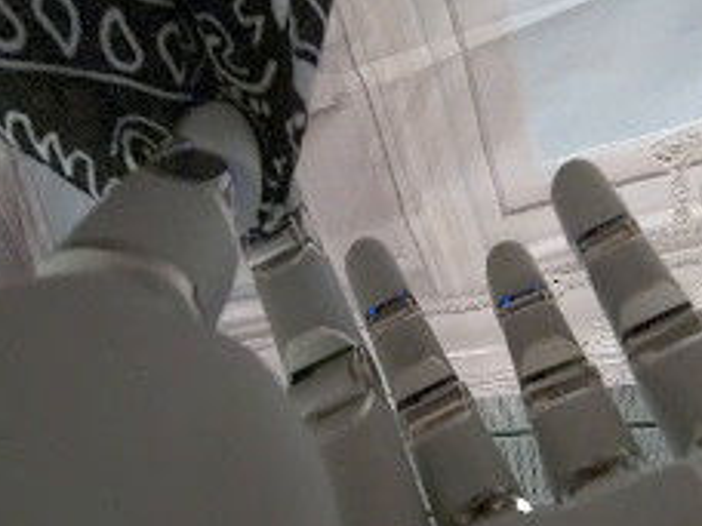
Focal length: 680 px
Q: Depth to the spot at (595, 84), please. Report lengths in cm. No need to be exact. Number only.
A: 32
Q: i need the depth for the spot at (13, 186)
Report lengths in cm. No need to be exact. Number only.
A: 54
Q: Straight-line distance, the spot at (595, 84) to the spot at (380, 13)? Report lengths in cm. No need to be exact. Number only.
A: 11
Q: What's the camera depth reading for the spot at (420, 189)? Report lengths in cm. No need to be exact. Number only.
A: 37
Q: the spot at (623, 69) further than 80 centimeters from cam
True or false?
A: False.
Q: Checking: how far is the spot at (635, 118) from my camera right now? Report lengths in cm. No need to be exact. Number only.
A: 33
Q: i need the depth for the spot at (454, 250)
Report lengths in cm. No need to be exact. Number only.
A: 39
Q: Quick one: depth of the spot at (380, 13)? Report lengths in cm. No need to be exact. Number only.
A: 33
